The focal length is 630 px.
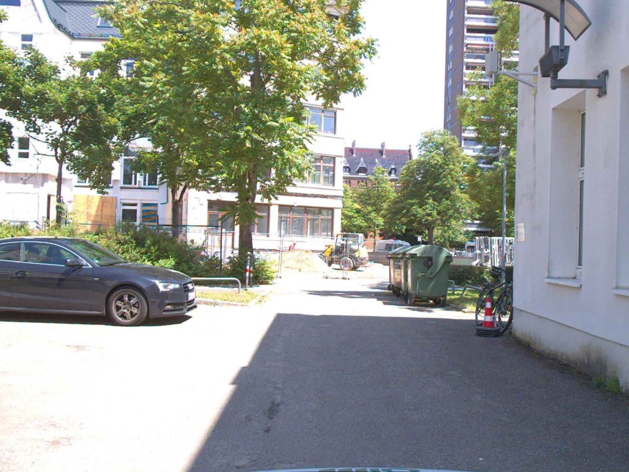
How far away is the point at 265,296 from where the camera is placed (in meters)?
16.7

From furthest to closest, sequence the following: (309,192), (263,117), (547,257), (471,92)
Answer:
(309,192), (471,92), (263,117), (547,257)

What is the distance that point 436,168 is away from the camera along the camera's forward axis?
6336 centimetres

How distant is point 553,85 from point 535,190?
4.95 ft

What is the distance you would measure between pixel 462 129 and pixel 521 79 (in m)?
13.0

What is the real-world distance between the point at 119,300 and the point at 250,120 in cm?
1009

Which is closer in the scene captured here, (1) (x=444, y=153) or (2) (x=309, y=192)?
(2) (x=309, y=192)

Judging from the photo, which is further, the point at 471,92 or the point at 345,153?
the point at 345,153

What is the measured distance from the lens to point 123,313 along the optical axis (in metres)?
10.6

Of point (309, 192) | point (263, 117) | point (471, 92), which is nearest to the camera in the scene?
point (263, 117)

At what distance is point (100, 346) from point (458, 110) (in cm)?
1737

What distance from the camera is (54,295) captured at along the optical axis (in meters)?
10.5

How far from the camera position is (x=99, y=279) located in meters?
10.5

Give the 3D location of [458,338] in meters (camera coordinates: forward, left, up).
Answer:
(9.95, -2.27, -1.54)

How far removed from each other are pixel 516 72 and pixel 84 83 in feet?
54.0

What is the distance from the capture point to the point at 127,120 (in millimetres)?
21531

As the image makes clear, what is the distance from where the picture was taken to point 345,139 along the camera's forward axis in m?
54.1

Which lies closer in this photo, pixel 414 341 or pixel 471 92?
pixel 414 341

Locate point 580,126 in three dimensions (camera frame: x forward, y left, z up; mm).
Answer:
(8582, -3640, 1434)

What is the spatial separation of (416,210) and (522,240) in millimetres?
51648

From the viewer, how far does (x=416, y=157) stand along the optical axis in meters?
60.7

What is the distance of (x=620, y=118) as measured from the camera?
22.2 feet

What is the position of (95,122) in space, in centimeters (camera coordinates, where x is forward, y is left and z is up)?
(2127, 726, 360)
